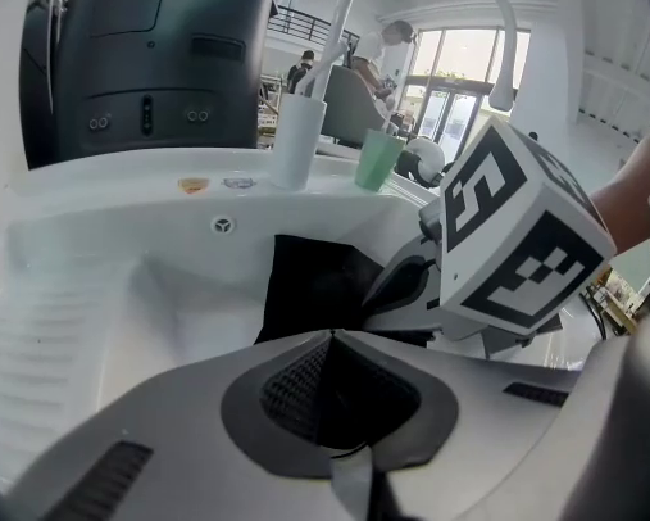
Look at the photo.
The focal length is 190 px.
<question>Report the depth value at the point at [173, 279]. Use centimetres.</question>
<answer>approximately 19.6 cm</answer>
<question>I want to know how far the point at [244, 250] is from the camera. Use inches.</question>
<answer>approximately 9.1 in</answer>
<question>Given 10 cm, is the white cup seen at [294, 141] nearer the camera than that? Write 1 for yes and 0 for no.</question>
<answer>0</answer>
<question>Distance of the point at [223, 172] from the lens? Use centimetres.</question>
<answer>approximately 22.6 cm</answer>
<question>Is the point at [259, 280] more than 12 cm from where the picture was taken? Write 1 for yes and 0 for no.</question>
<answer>1</answer>
